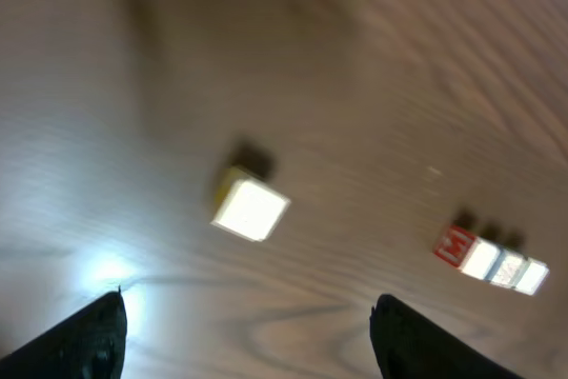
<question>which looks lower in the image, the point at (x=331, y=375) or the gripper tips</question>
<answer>The point at (x=331, y=375).</answer>
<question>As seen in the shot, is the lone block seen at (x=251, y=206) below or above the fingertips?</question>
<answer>Above.</answer>
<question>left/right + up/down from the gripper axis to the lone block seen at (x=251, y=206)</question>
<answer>2 mm right, then 22 mm down.</answer>
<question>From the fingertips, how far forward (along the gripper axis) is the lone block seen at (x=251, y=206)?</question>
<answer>100 mm.</answer>
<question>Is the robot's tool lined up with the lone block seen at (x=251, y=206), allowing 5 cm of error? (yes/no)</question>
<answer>Yes.</answer>
